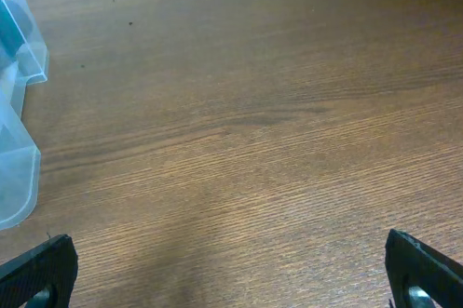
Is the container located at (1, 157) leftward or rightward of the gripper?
left
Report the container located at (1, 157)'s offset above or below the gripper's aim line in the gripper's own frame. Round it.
5 cm down
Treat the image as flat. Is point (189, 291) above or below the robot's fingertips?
below
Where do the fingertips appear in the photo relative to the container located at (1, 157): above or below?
below
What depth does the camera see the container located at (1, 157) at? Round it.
approximately 25 cm
